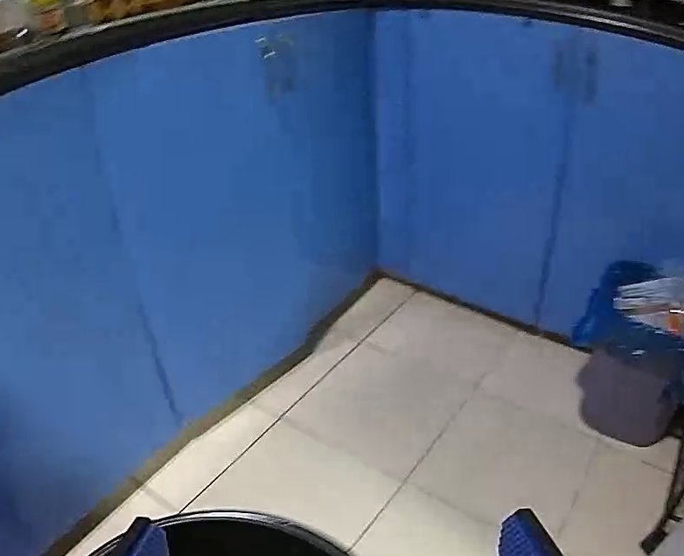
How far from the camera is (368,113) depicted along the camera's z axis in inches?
47.79

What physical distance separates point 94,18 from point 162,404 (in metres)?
0.82

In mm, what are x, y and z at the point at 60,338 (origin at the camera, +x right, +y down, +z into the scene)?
(-413, 75, 711)

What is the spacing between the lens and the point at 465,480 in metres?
0.91

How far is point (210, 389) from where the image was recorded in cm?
101.9

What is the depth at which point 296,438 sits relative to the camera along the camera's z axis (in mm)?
1013

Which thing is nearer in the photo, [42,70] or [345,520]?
[42,70]

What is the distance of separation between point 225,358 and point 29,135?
58.9 cm

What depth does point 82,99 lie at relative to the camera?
0.64 meters

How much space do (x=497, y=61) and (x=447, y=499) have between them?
85.4 centimetres

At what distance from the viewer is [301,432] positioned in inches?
40.46

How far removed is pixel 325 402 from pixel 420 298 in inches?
17.75

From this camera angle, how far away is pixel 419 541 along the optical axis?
800mm

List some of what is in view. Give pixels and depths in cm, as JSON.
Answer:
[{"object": "blue cabinets", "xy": [247, 205], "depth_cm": 96.2}, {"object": "blue liner", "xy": [640, 353], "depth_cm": 83.7}]

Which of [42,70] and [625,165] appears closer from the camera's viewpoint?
[42,70]

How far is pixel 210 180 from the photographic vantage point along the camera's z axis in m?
0.87

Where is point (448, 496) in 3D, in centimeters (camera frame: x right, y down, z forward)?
(19.1, 37.9, 87.8)

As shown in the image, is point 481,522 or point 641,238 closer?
point 481,522
